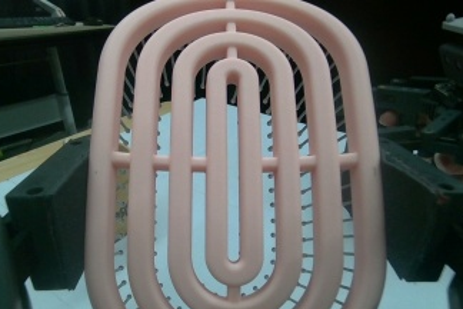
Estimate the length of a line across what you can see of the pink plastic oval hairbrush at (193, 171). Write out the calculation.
Real size ~ 6.6 cm
Edge pixels: (90, 171), (379, 171)
Apparent size = 379 - 90 = 289 px
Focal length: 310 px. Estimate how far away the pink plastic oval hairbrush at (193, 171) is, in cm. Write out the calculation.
Depth = focal length * real size / apparent size = 310 * 6.6 / 289 = 7.1 cm
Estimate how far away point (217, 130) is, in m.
0.08
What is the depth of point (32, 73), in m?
1.62
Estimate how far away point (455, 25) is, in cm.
22.8
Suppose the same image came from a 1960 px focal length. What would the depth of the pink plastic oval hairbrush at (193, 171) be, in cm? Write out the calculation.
Depth = focal length * real size / apparent size = 1960 * 6.6 / 289 = 44.8 cm
